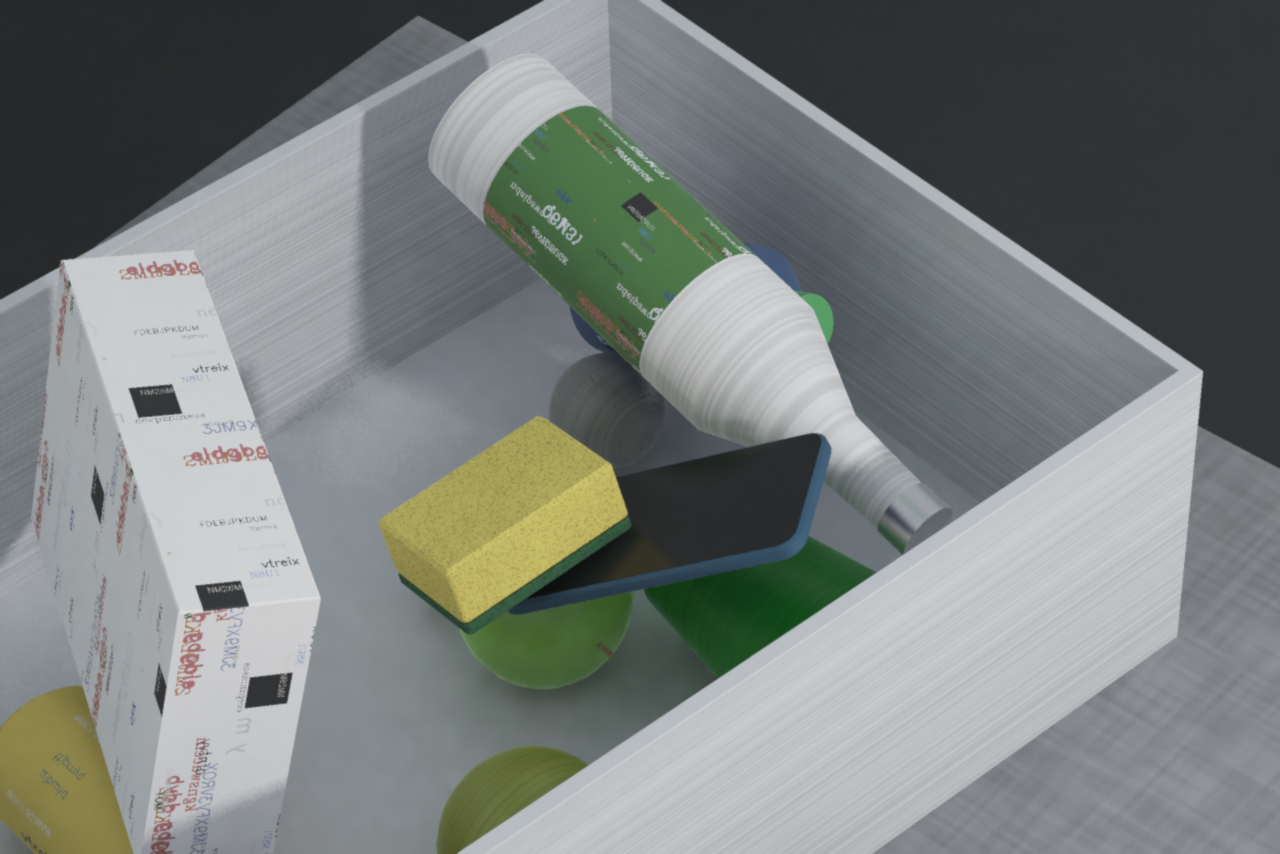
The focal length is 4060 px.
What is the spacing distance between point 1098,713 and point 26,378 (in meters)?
0.517

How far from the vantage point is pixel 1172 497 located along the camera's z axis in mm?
1826

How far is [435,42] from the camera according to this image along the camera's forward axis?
88.09 inches

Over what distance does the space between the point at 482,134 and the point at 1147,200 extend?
1.324m

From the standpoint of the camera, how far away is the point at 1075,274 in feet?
10.024

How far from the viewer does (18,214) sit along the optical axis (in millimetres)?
3136

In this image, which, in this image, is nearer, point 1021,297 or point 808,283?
point 1021,297

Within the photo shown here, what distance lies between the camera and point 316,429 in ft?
6.603

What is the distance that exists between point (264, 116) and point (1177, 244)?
72.7 centimetres

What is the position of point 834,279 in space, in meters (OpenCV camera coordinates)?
(0.094, -0.072, 1.969)

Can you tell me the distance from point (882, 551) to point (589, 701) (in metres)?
0.168

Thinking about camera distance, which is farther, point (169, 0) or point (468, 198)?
point (169, 0)

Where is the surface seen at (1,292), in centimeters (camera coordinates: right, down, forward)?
(-48.3, -10.2, 307.1)

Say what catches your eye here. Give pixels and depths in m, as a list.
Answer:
- box (171, 556): 1.626 m
- sponge (505, 524): 1.759 m

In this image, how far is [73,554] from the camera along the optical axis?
177.2 centimetres

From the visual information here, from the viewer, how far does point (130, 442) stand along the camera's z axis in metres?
1.669

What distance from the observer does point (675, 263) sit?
183.0 cm
